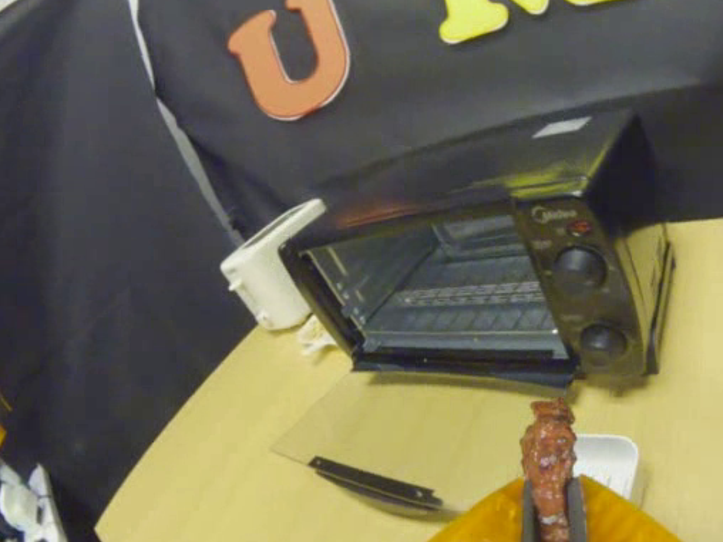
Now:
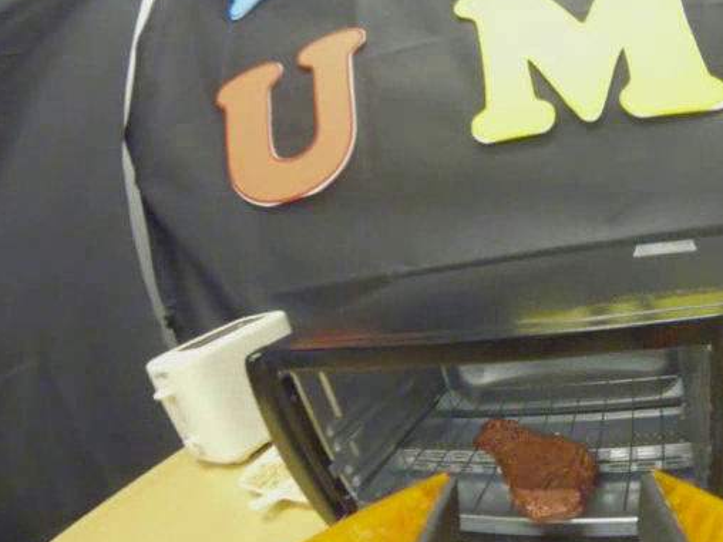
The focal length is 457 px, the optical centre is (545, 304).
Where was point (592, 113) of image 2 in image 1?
[539, 7]
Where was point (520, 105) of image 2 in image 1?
[476, 10]
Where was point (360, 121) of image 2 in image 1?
[350, 42]
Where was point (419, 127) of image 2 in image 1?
[398, 39]
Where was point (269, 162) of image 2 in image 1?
[286, 86]
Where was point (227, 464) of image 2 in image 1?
[289, 328]
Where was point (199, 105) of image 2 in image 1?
[215, 55]
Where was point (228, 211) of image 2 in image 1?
[262, 129]
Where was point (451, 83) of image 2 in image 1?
[417, 0]
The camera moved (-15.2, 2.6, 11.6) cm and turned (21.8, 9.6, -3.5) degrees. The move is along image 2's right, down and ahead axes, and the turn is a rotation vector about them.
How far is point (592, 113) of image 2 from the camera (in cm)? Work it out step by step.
In image 1: (539, 7)
Lens distortion: too large to triangulate
Depth by eye: about 56.4 cm
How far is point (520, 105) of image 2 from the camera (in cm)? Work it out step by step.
In image 1: (476, 10)
Lens distortion: too large to triangulate
Depth by eye: about 57.9 cm
